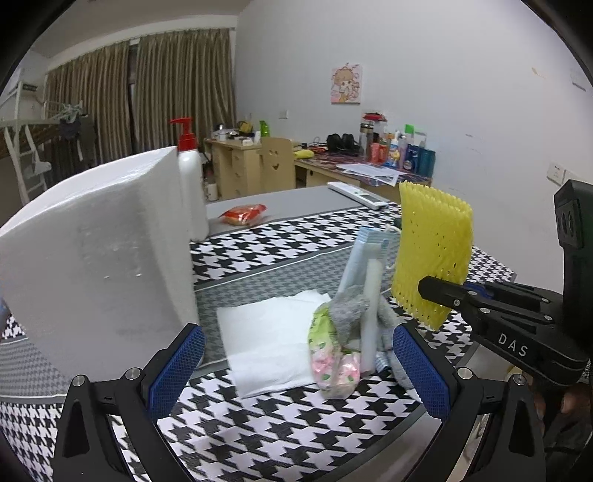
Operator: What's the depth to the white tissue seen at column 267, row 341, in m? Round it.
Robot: 0.20m.
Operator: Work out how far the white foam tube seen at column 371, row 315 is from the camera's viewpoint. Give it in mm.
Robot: 189mm.
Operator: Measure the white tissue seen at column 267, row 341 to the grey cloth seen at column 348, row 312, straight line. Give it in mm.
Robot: 81mm.
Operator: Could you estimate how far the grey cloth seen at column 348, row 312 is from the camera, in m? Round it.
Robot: 0.17m.
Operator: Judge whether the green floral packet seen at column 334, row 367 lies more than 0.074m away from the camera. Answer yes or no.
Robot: Yes.
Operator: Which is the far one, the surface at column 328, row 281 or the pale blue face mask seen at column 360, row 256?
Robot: The surface at column 328, row 281.
